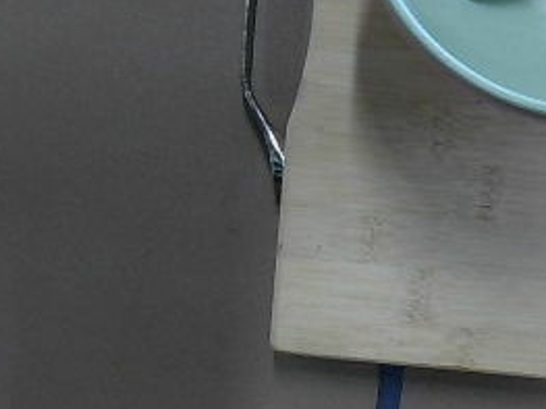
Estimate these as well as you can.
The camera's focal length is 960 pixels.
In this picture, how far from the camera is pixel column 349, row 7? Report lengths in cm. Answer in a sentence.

The distance from the camera to pixel column 349, row 7 is 33.5 centimetres.

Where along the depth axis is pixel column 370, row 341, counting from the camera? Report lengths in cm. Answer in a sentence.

Looking through the camera, pixel column 370, row 341 is about 33.2 centimetres away.

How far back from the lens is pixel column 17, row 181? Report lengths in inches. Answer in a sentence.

The range from the camera to pixel column 17, row 181 is 14.2 inches.

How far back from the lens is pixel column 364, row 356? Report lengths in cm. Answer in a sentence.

Looking through the camera, pixel column 364, row 356 is about 33.2 centimetres away.

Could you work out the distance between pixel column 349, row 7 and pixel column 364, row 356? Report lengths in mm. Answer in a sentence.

The 3D distance between pixel column 349, row 7 and pixel column 364, row 356 comes to 120 millimetres.

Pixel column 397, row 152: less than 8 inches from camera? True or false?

False

